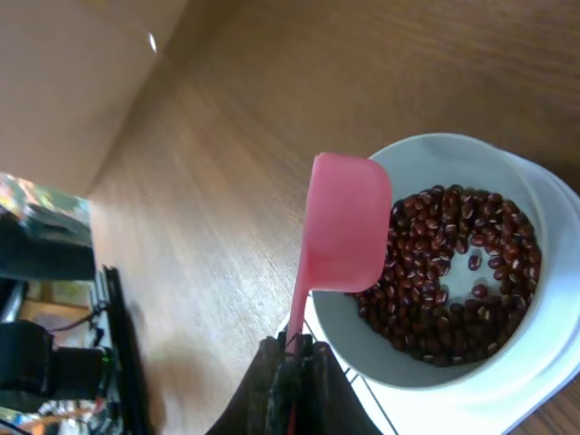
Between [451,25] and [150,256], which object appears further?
[150,256]

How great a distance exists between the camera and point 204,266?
472mm

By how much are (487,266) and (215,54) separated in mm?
575

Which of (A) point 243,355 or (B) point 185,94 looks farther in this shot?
(B) point 185,94

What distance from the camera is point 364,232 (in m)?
0.120

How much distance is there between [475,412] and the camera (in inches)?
7.65

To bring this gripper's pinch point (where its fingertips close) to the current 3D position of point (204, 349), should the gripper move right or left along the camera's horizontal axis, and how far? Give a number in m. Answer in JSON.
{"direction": "left", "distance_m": 0.094}

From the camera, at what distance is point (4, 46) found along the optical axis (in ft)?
2.438

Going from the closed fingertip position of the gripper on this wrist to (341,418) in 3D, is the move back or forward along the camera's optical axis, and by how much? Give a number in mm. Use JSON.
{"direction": "back", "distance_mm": 35}

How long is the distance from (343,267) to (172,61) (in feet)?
2.611

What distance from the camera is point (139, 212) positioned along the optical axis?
678 mm

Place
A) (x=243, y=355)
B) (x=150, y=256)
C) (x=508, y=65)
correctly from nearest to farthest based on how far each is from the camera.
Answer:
1. (x=508, y=65)
2. (x=243, y=355)
3. (x=150, y=256)

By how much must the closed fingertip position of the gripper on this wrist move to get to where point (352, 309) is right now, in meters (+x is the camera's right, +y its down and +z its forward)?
(0.033, 0.019, 0.131)

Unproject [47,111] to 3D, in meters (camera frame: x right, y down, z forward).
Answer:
(-0.508, -0.222, 0.835)

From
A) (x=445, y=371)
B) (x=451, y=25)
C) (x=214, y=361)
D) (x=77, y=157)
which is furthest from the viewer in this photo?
(x=77, y=157)

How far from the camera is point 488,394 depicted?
7.25 inches

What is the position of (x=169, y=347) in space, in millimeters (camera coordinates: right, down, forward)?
(-144, 156, 475)

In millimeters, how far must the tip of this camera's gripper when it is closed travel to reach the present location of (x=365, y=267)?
37

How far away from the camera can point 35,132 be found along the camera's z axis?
84.8 cm

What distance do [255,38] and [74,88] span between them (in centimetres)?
48.8

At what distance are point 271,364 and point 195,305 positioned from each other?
40.5 cm

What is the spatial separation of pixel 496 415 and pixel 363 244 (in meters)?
0.138

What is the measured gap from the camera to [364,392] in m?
0.246

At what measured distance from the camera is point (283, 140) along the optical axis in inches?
17.01

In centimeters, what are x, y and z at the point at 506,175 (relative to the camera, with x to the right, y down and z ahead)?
(10.7, -2.0, 18.8)

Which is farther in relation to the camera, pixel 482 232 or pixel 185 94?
pixel 185 94

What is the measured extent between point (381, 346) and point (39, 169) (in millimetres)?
935
